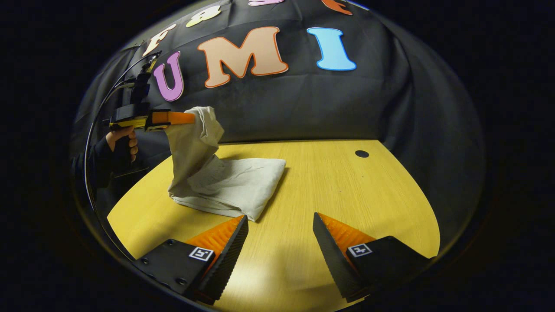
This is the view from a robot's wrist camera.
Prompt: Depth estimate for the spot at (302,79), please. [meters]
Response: Approx. 0.456 m.

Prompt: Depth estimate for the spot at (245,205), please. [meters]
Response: Approx. 0.278 m.

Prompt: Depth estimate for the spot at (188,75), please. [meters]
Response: Approx. 0.413 m.

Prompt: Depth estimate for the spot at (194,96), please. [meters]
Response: Approx. 0.491 m.

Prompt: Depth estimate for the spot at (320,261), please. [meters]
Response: Approx. 0.173 m.

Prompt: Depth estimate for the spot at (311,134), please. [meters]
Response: Approx. 0.593 m.

